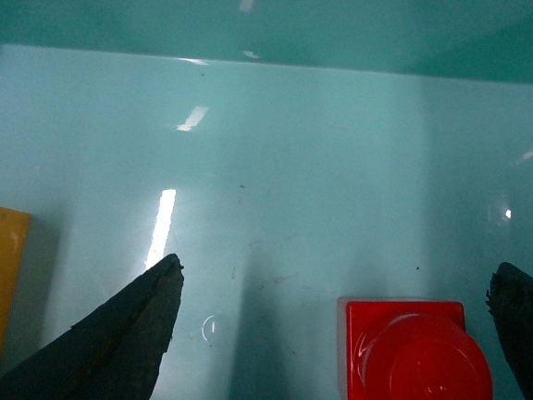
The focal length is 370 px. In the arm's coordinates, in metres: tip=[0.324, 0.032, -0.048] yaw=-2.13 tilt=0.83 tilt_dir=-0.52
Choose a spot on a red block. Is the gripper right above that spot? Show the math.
Red block: pixel (412, 350)
Where the gripper would land: (331, 276)
Gap right in the picture ≈ 0.016 m
Gap up in the picture ≈ -0.017 m
Picture right, in the arm's axes = (cos(yaw), sin(yaw)) = (cos(-2.13), sin(-2.13)) = (-0.531, -0.848)
Picture up, in the arm's axes = (-sin(yaw), cos(yaw)) = (0.848, -0.531)
Move = gap right × picture right + gap up × picture up = 0.016 × (-0.531, -0.848) + (-0.017) × (0.848, -0.531) = (-0.023, -0.005) m
Target = tip + move = (0.324, 0.032) + (-0.023, -0.005) = (0.301, 0.027) m
Distance to move = √((-0.023)² + (-0.005)²) = 0.024 m
Lined up (within 0.02 m)? 0.024 ≥ 0.02, so no
